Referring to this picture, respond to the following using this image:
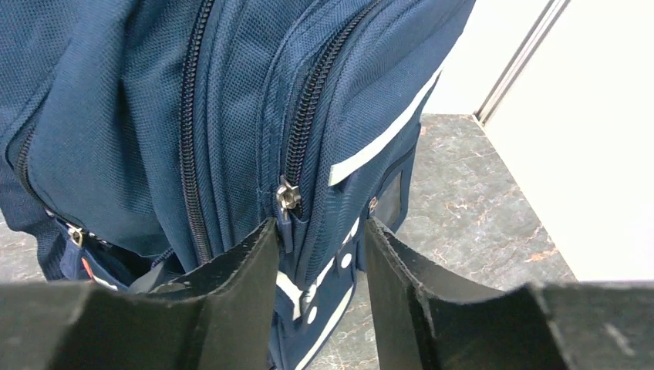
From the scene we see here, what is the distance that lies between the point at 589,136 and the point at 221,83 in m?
0.59

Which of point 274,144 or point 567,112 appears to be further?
point 567,112

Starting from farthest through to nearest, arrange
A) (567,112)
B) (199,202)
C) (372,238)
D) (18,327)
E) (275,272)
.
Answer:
1. (567,112)
2. (199,202)
3. (372,238)
4. (275,272)
5. (18,327)

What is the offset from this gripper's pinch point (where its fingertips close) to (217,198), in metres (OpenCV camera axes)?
(-0.042, -0.012, -0.014)

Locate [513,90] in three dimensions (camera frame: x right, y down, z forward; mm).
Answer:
(366, -186, 645)

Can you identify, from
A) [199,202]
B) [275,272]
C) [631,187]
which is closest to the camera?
[275,272]

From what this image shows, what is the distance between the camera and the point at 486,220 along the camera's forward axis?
52.2 centimetres

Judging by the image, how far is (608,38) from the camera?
1.547 ft

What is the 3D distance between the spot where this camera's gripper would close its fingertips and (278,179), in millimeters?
33

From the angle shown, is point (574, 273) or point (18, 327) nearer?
point (18, 327)

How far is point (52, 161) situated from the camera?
0.13 metres

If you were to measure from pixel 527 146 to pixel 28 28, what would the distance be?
0.69 metres

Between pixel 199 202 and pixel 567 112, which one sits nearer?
pixel 199 202

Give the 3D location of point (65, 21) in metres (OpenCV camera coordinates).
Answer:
(-0.095, -0.060, 0.121)

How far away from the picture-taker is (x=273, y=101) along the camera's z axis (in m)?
0.12

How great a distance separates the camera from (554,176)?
56.3 centimetres

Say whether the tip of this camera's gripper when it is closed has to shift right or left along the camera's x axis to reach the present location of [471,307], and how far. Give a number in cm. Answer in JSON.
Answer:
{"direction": "right", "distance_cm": 1.6}

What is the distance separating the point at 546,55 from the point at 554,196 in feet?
0.80

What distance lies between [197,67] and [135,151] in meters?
0.05

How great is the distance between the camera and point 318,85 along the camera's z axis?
117mm

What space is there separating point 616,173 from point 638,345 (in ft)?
1.91

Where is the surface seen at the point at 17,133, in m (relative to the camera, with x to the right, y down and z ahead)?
(-0.128, -0.022, 0.137)

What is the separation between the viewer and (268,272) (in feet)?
0.28

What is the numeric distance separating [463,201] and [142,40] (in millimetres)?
512

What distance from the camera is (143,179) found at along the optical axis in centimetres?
14.7

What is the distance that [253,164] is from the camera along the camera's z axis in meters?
0.13

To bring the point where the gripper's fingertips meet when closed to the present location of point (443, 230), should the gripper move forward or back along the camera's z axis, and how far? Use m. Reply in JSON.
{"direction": "forward", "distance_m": 0.347}
